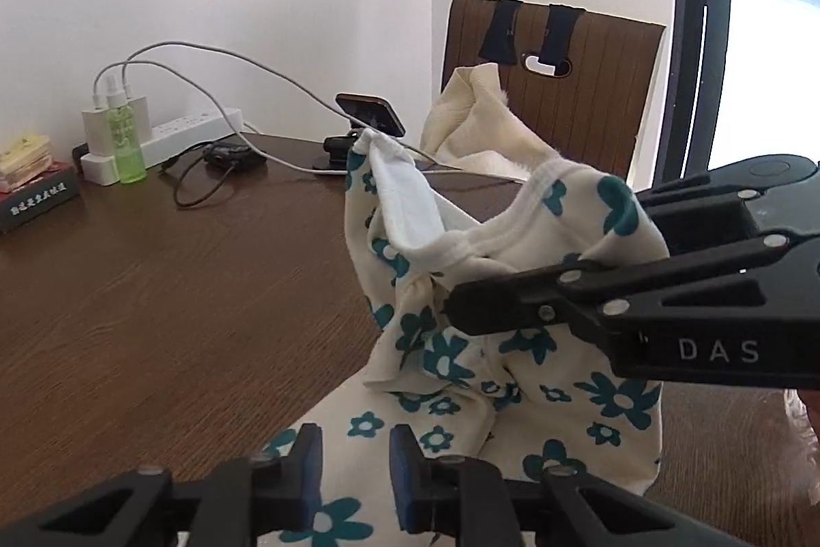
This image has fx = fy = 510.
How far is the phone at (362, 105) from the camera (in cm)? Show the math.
Physical size ≈ 7.4 cm
Endpoints: (340, 93), (403, 126)
Apparent size = √((403 - 340)² + (126 - 93)²) = 71 px
Distance = focal length · physical size / apparent size = 510 · 7.4 / 71 = 53.2 cm
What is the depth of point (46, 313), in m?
0.314
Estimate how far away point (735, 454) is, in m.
0.194
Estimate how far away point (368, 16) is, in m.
0.917
